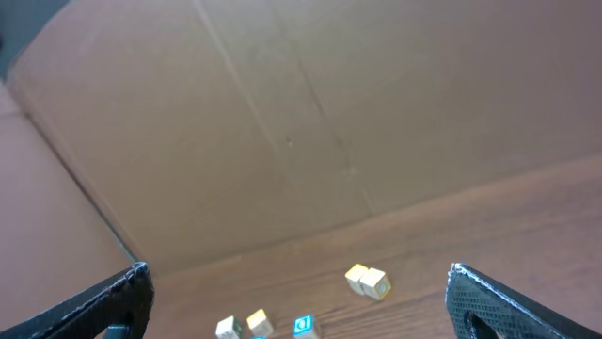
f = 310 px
Who's closer to the camera, the spot at pixel (329, 220) or the spot at pixel (467, 283)? Reply in plain English.
The spot at pixel (467, 283), I think.

Checking: how far is the spot at pixel (261, 154) from my camera right now? (Unit: cm) Reply in plain English.
About 71.7 centimetres.

does the spot at pixel (42, 28) sit further than 55 centimetres away from the lens
yes

Between the spot at pixel (53, 246) and the spot at pixel (277, 65), which is nearer the lens? Reply in plain English.
The spot at pixel (277, 65) is closer.

